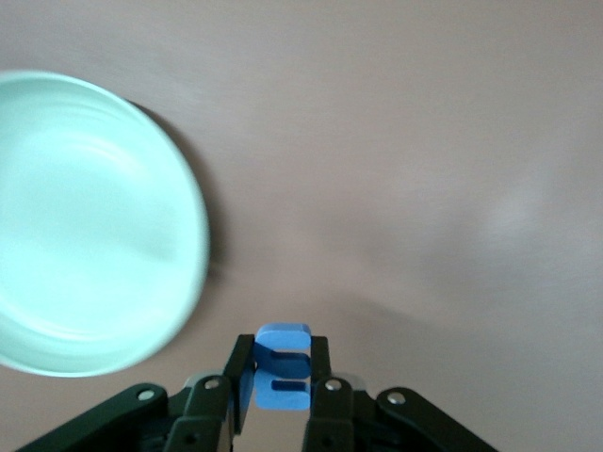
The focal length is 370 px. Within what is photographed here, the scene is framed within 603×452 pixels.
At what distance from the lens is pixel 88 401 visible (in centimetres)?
28.4

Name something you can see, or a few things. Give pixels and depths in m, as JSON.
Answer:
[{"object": "green plate", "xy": [85, 226], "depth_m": 0.254}]

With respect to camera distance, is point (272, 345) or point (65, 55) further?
point (65, 55)

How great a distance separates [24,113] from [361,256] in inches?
9.54

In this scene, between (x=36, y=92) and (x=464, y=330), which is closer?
(x=36, y=92)

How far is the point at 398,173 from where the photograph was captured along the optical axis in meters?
0.249

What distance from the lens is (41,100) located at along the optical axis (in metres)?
0.231

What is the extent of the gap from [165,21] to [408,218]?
0.208 meters

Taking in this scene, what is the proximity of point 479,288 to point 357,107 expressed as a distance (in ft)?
0.505

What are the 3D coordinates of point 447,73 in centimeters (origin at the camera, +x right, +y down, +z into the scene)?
(9.3, -10.2, 23.8)

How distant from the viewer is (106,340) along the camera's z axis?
26.2 centimetres

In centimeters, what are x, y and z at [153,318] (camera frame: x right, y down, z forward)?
(-10.7, 6.3, 25.6)

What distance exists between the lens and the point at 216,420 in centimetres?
9.2

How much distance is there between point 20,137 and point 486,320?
0.349m

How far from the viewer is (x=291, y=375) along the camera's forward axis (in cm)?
15.1

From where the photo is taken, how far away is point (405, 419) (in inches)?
3.92

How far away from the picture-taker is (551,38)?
23.3cm

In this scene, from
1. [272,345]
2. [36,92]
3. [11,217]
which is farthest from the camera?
[11,217]
